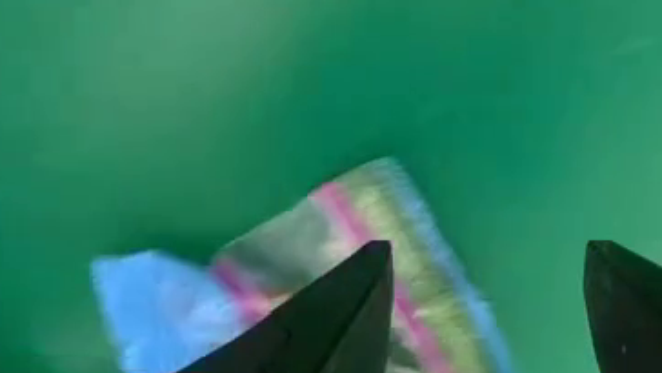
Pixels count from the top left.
sensor-to-pixel 193,126 distance (cm) = 14.3
nearer to lens (pixel 46,344 / pixel 341,288) = pixel 341,288
camera depth of pixel 233,175 (cm) = 14.6
depth at pixel 33,15 (cm) = 13.5
Distance (pixel 193,126, pixel 233,175) (cm) = 1.5
